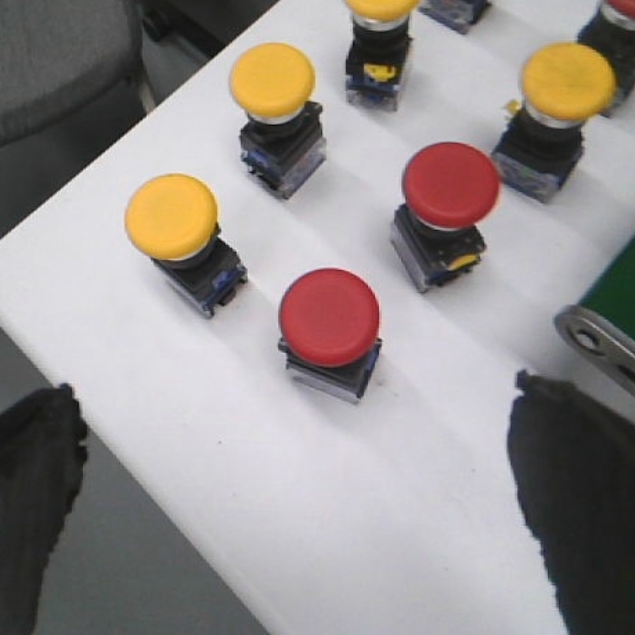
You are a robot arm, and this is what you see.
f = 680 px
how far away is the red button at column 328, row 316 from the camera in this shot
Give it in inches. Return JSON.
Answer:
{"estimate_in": 10.0}
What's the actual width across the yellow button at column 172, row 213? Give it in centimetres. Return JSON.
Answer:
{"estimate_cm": 3.7}
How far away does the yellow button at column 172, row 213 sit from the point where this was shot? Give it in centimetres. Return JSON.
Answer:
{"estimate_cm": 27.4}
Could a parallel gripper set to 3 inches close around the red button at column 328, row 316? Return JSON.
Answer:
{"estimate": true}
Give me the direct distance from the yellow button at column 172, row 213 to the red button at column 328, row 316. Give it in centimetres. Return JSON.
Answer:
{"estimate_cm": 7.6}
